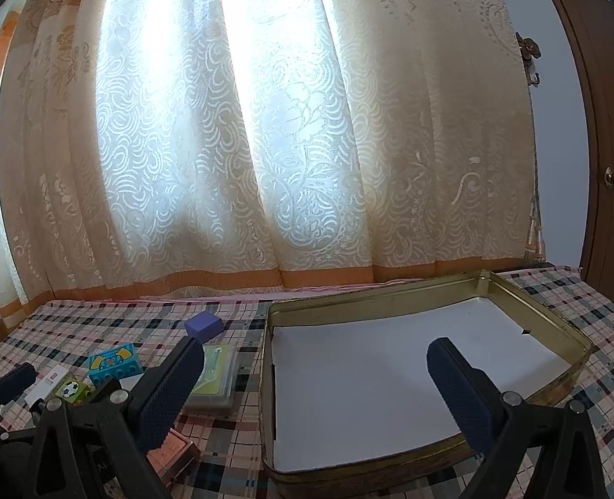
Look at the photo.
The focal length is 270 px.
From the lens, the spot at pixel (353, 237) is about 0.386 m away.
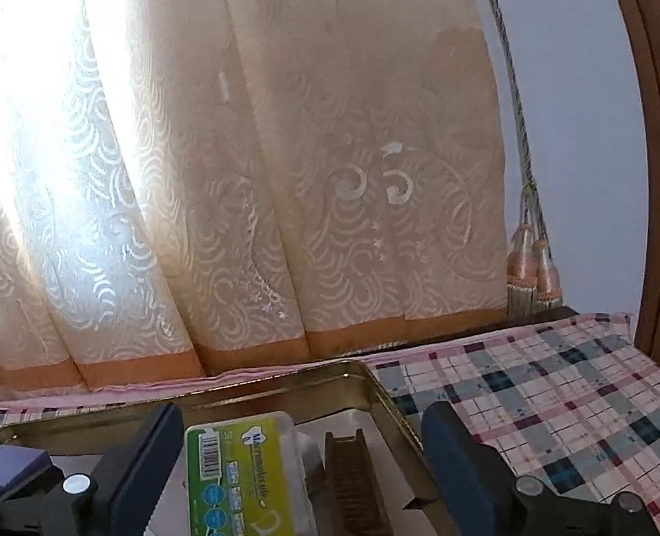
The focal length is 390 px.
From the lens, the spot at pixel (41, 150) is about 0.249 m away.
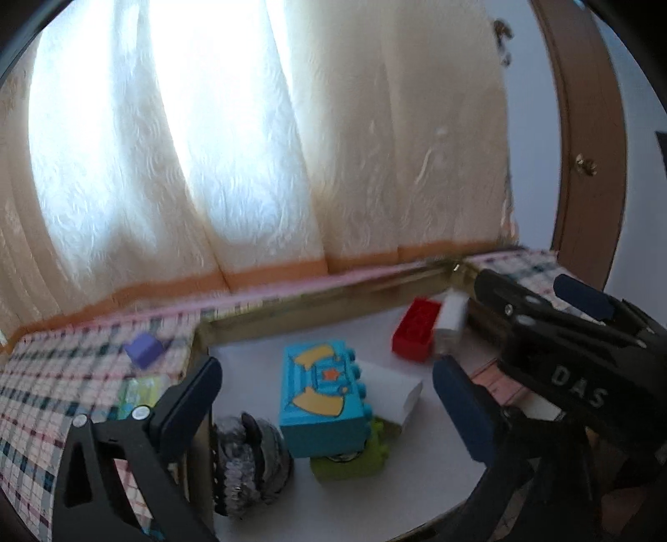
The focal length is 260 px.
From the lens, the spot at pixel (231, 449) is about 0.121 m away.
